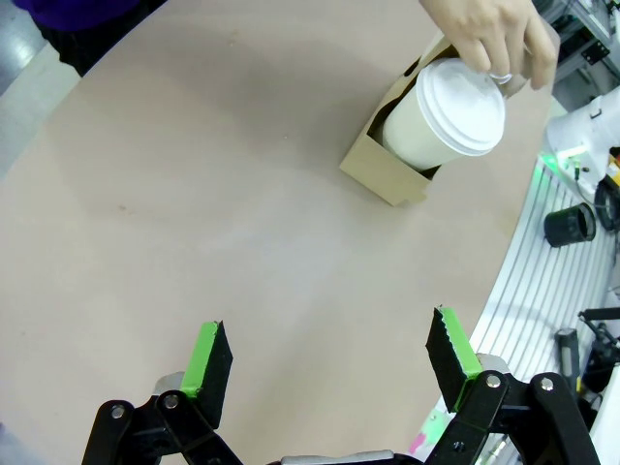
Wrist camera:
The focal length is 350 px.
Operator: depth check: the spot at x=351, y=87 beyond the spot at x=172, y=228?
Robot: yes
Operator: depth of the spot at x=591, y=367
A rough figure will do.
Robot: approximately 63 centimeters
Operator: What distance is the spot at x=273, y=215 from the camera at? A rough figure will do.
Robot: approximately 38 centimeters
